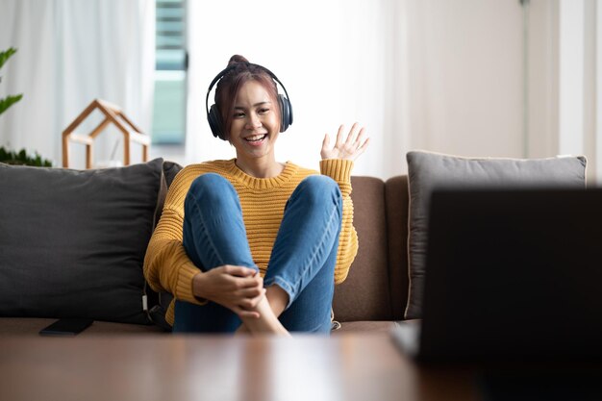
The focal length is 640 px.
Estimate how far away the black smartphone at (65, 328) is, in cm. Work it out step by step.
Edges: (38, 333), (93, 320)
Physical size parallel to the image plane ≈ 13.4 cm
Size in the image = √((93 − 38)² + (333 − 320)²) = 57 px
Distance from the camera = focal length × physical size ÷ size in the image = 640 × 13.4 ÷ 57 = 150.5 cm
